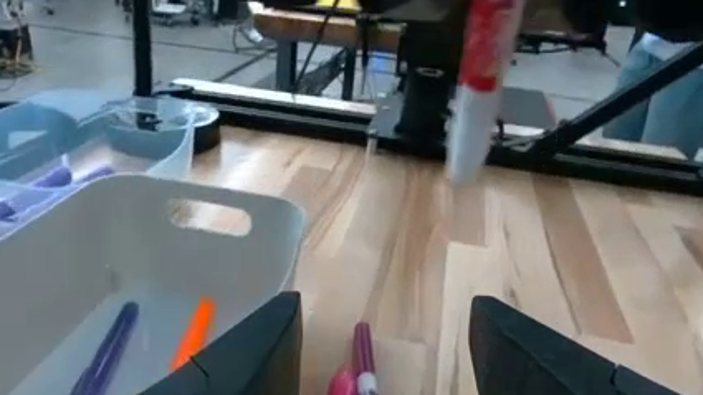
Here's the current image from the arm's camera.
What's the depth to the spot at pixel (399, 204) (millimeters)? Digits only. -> 540
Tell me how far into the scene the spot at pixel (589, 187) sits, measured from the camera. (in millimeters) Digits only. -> 620
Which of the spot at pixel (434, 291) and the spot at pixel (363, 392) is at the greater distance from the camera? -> spot at pixel (434, 291)
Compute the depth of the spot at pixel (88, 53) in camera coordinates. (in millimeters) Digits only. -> 4460
